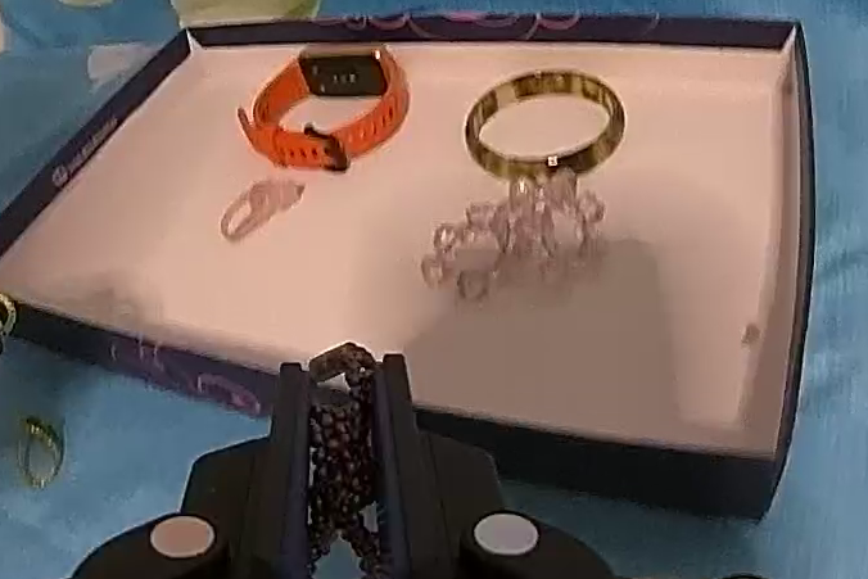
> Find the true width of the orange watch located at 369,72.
About 2.7 in.
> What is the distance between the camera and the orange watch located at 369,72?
About 13.4 in.
